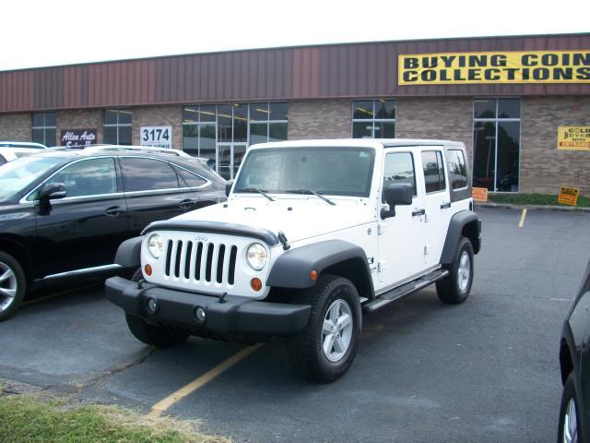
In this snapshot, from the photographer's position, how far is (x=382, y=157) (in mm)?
5883

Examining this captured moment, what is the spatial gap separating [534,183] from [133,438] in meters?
19.0

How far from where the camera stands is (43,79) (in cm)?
2700

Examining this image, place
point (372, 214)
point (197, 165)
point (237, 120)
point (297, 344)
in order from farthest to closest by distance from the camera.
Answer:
point (237, 120) > point (197, 165) > point (372, 214) > point (297, 344)

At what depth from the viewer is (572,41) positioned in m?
19.4

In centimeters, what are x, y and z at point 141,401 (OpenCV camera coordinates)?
(-110, 128, 450)

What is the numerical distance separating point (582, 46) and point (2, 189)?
18020 millimetres

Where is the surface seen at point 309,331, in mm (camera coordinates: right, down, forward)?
(102, 787, 4488)

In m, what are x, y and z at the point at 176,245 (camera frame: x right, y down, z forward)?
(-0.92, 0.18, 4.87)

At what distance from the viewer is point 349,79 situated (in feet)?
70.9

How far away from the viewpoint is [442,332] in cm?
631

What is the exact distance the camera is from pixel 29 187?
680 cm

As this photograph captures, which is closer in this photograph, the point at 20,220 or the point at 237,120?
the point at 20,220

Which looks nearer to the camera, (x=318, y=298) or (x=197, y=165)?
(x=318, y=298)

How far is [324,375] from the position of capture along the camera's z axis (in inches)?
185

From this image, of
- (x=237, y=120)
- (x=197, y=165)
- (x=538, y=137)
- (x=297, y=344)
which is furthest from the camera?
(x=237, y=120)

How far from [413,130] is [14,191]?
16.4 metres

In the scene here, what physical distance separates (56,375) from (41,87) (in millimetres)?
24854

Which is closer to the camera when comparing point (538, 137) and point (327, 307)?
point (327, 307)

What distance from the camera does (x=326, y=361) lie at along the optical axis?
15.4ft

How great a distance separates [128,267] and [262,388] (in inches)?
60.1

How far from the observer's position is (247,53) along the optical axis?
896 inches

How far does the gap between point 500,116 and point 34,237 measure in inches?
685
